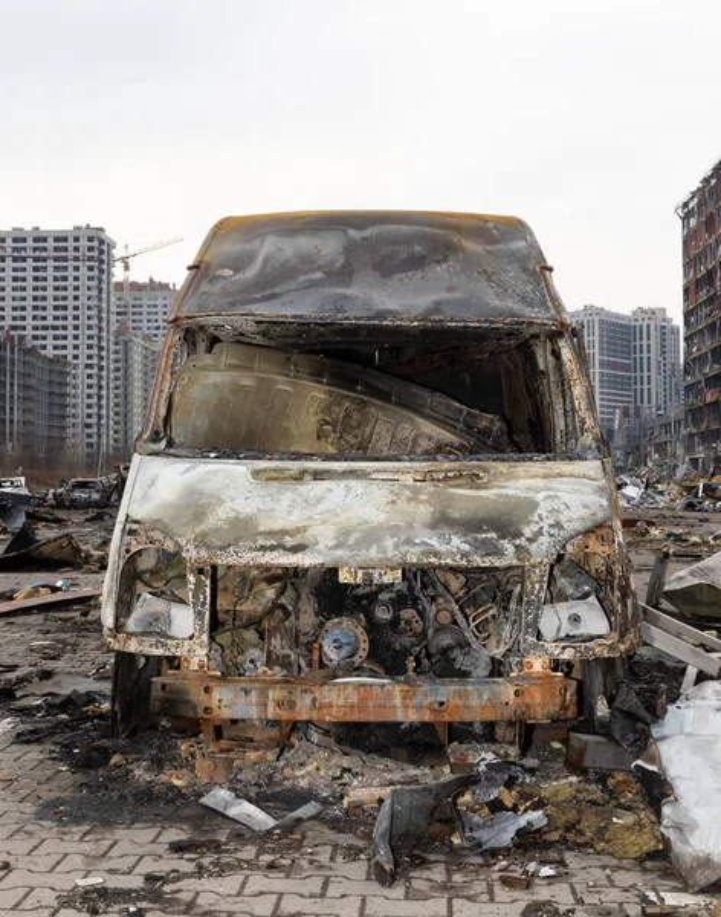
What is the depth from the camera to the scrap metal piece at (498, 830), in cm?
353.5
